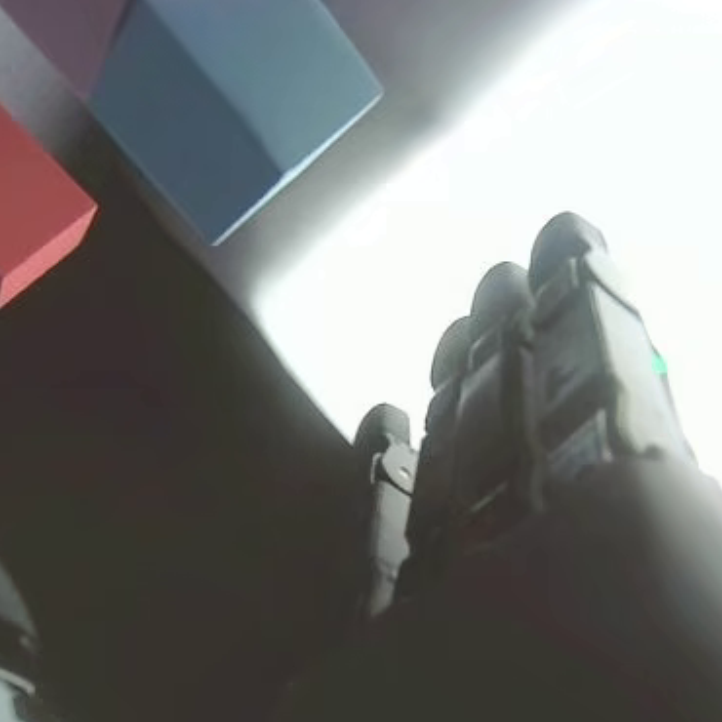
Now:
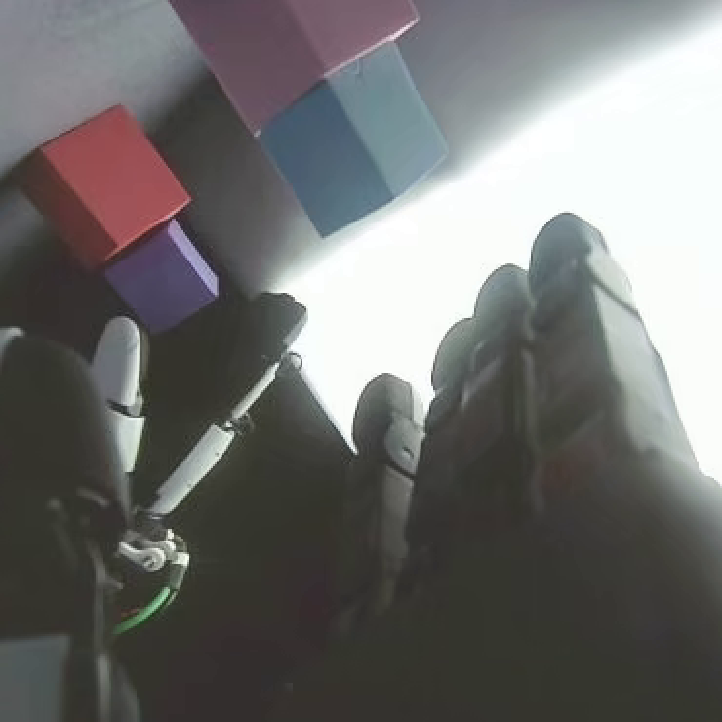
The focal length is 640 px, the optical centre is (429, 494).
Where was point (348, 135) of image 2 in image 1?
[196, 77]
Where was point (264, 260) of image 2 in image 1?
[239, 265]
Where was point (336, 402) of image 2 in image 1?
[344, 418]
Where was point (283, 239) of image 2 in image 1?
[254, 238]
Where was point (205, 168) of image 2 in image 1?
hidden
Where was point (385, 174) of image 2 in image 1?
[264, 131]
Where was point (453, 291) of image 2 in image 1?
[455, 280]
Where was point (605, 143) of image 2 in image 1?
[629, 60]
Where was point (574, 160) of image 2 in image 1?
[589, 91]
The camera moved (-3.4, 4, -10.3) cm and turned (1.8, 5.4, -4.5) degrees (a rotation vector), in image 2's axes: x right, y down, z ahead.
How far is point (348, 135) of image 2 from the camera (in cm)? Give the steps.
In image 1: (196, 77)
Lens distortion: small
Without the rotation = (196, 77) rotated by (-1.8, -5.4, 4.5) degrees = (165, 71)
Parallax in x = 165 - 348 = -183 px
Pixels from centre = 165 - 429 = -264 px
Depth = (focal length · move right - pixels from centre · move ahead) / parallax = (640 · (-3.4) - (-264) · (-10.3)) / (-183) = (-2176 - 2719.2) / (-183) = -4895.2 / (-183) = 26.7 cm
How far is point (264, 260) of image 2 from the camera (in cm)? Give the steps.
In image 1: (239, 265)
Lens distortion: small
Without the rotation = (239, 265) rotated by (-1.8, -5.4, 4.5) degrees = (192, 264)
Parallax in x = 192 - 264 = -72 px
Pixels from centre = 192 - 429 = -237 px
Depth = (focal length · move right - pixels from centre · move ahead) / parallax = (640 · (-3.4) - (-237) · (-10.3)) / (-72) = (-2176 - 2441.1) / (-72) = -4617.1 / (-72) = 64.1 cm
